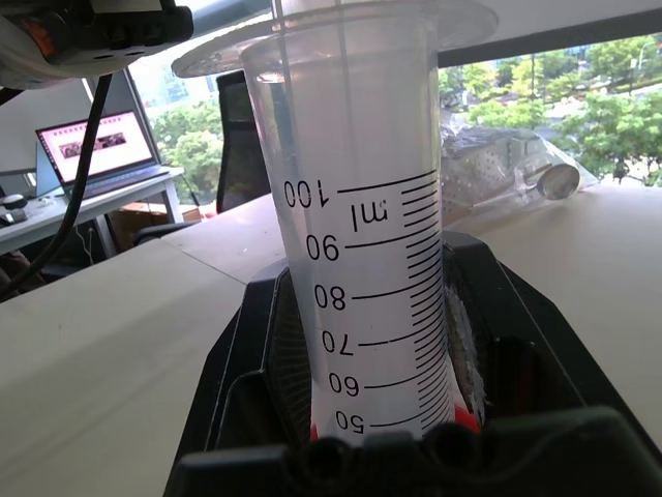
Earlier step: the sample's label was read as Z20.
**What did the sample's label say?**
The sample's label said Z20.

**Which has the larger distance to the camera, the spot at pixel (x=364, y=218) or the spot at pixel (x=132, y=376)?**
the spot at pixel (x=132, y=376)

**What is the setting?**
An office with pale tables and windows.

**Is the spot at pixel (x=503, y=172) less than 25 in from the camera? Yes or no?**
yes

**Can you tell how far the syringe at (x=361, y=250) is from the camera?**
2.8 in

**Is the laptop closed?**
No, it's open.

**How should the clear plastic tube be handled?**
Grip gently so it isn't crushed.

